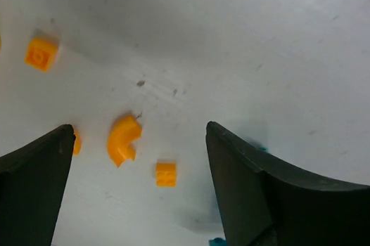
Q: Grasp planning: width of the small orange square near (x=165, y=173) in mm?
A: 17 millimetres
